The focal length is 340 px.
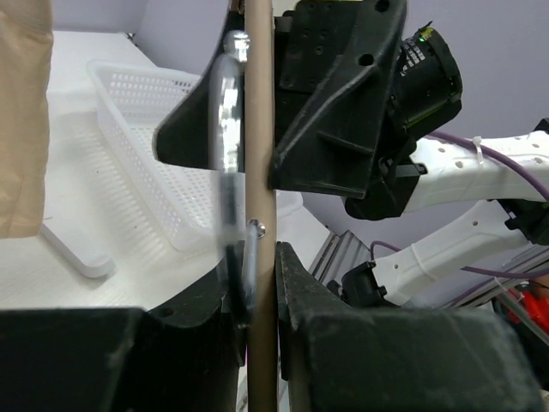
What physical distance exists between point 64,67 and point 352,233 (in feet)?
2.30

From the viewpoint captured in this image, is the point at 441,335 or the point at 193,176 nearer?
the point at 441,335

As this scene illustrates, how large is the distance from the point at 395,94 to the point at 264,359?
8.02 inches

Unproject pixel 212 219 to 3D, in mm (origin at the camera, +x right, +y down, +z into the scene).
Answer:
(-113, 15, 590)

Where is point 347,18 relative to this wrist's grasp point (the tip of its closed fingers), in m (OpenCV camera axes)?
(0.043, -0.116, 0.024)

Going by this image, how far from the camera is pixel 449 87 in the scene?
23.5 cm

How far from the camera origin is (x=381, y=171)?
0.28 meters

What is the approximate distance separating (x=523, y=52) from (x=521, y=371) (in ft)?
2.39

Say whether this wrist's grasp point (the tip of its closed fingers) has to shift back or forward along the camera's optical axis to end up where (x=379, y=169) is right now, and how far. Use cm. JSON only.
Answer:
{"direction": "forward", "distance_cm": 13.2}

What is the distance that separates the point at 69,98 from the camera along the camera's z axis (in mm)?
571

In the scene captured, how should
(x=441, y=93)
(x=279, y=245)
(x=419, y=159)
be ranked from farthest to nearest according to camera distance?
(x=419, y=159) > (x=441, y=93) > (x=279, y=245)

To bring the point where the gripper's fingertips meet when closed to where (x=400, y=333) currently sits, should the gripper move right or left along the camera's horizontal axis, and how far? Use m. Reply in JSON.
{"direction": "right", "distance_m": 0.018}

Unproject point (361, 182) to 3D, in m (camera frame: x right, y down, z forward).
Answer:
(0.043, -0.014, 0.170)

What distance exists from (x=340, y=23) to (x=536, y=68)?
1.924 ft

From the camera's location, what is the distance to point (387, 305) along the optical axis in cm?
49.7

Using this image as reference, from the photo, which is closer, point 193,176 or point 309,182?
point 309,182

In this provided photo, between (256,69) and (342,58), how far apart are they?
0.05m

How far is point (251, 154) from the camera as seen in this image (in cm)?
11.8

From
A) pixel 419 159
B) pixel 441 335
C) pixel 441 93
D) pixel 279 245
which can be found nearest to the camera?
pixel 441 335

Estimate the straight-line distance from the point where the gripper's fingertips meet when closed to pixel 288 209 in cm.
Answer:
41.6

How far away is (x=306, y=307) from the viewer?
78mm

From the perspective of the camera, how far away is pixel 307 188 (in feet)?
0.47

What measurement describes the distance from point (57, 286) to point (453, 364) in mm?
446

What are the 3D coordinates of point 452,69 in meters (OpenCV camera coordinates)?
(0.120, -0.096, 0.228)

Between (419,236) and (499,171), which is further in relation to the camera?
(419,236)

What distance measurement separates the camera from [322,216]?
0.85 meters

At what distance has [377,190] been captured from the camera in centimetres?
28.7
